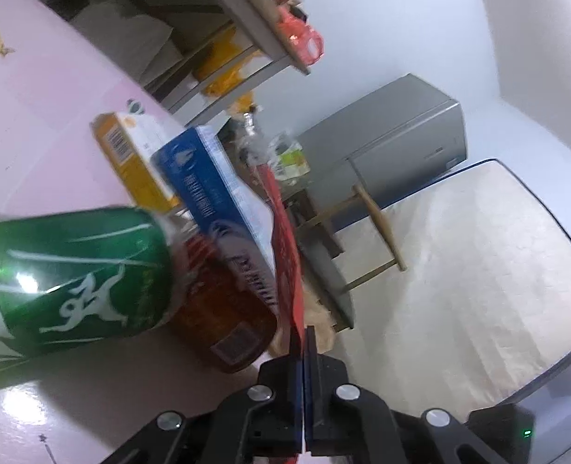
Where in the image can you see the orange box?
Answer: (130, 160)
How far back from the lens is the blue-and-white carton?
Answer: It's 253 mm away.
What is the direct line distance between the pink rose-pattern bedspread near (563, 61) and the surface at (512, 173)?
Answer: No pink rose-pattern bedspread in view, so I can't say.
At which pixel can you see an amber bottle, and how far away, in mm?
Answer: (228, 318), 174 mm
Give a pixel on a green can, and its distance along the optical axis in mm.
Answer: (65, 276), 82 mm
